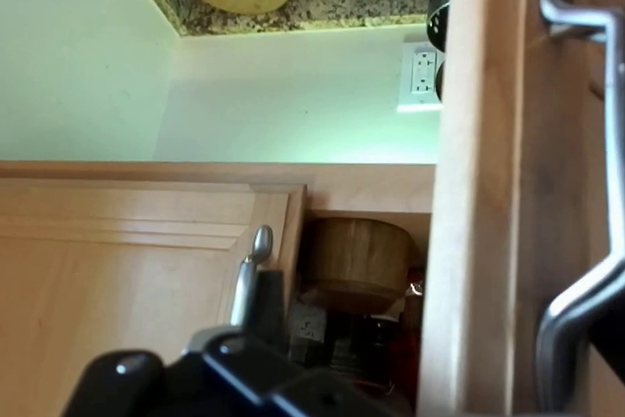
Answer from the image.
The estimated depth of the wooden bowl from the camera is 0.47 m.
